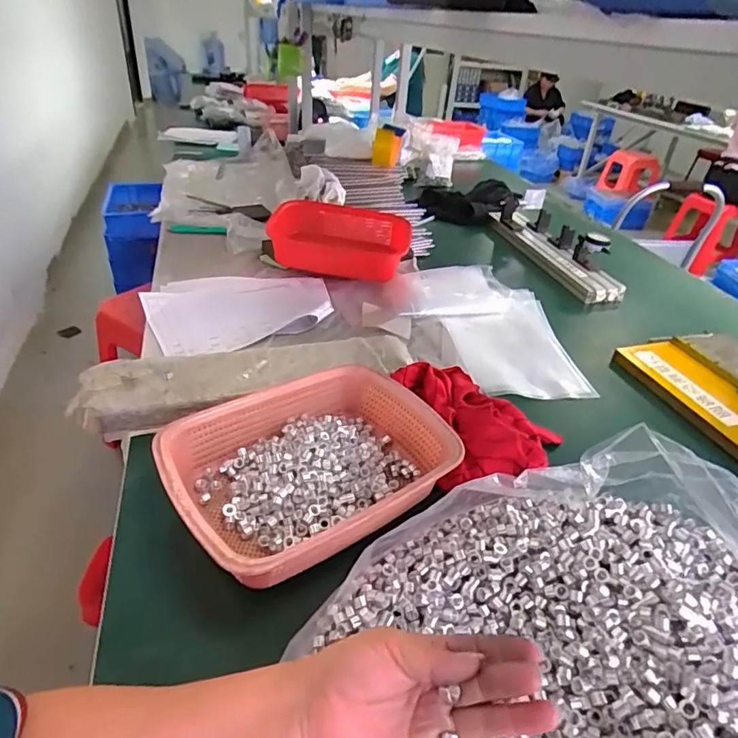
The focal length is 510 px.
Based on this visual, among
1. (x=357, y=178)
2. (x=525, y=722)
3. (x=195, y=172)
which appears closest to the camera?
(x=525, y=722)

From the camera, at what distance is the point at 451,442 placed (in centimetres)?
56.7

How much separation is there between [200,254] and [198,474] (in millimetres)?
723

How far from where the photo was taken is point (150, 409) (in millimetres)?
625

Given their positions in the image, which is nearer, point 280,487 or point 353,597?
point 353,597

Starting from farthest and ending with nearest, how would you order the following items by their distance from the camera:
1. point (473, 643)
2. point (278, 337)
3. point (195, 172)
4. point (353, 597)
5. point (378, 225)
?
1. point (195, 172)
2. point (378, 225)
3. point (278, 337)
4. point (353, 597)
5. point (473, 643)

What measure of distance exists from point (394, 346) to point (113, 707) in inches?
21.91

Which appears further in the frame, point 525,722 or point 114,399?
point 114,399

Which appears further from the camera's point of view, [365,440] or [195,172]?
[195,172]

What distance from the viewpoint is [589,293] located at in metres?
1.044

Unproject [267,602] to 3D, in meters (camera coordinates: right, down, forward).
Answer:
(-0.095, 0.219, 0.473)

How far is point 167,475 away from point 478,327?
0.641 m

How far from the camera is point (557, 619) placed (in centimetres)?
42.7

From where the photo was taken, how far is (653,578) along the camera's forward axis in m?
0.439

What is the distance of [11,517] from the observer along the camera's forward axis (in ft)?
4.445

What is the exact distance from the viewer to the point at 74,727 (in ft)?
1.034

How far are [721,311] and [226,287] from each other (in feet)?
3.757

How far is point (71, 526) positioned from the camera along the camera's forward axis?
1.381 m

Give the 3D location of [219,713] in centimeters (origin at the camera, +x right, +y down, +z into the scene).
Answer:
(-9.3, 21.4, 31.4)

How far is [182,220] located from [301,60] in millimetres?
696

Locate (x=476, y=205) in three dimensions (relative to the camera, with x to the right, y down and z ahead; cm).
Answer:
(30.4, -46.0, 142.5)

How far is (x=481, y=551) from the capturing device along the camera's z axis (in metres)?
0.471
